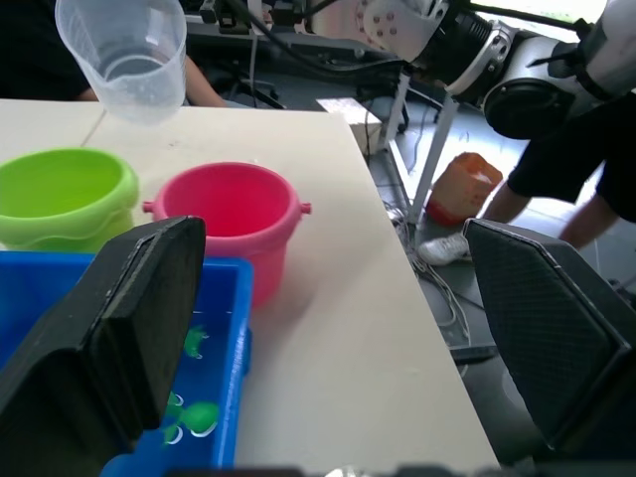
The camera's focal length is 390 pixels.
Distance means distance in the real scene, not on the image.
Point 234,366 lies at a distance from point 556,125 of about 31.6 cm.
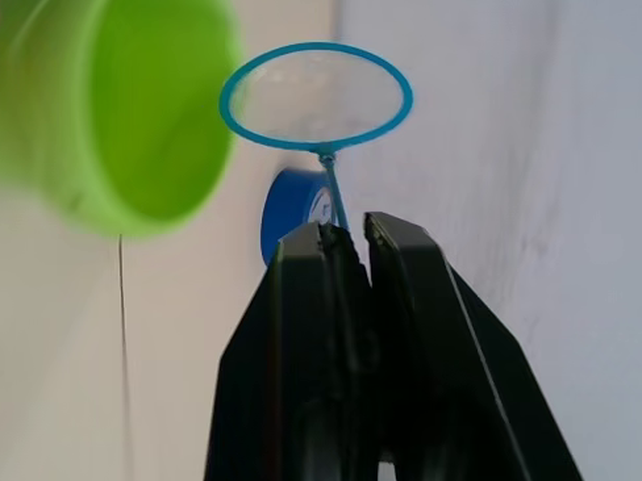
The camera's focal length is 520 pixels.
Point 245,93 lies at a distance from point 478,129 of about 50.0 cm.
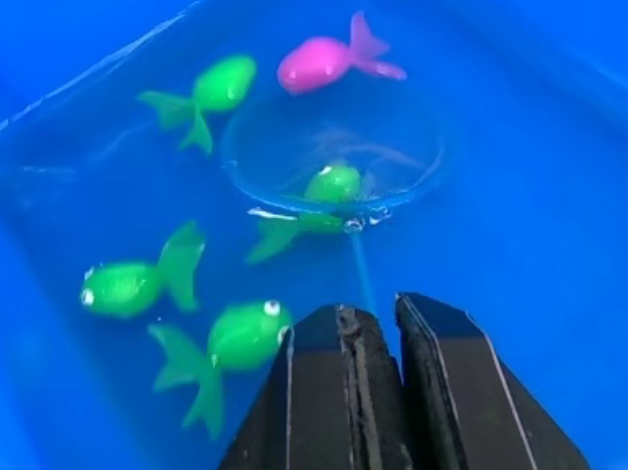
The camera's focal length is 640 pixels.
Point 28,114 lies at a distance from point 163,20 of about 6.0 cm.
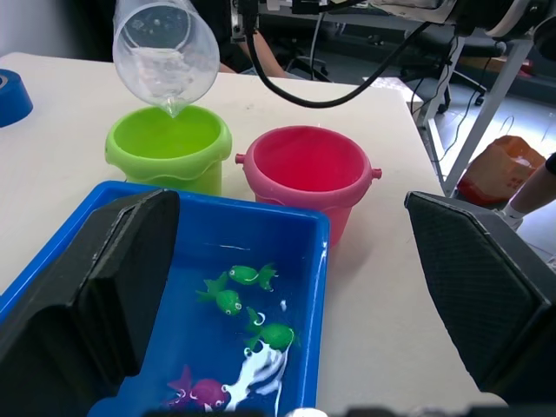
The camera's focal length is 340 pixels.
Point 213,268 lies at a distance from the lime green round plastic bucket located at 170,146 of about 15.8 cm.
